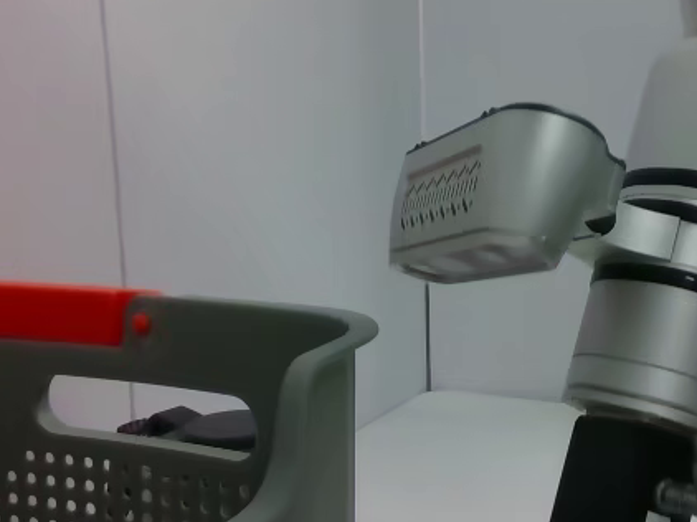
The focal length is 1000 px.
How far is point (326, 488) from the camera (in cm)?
31.7
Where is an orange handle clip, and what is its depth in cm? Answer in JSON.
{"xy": [23, 309], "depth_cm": 43.0}
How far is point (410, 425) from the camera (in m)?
0.837
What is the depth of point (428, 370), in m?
0.947
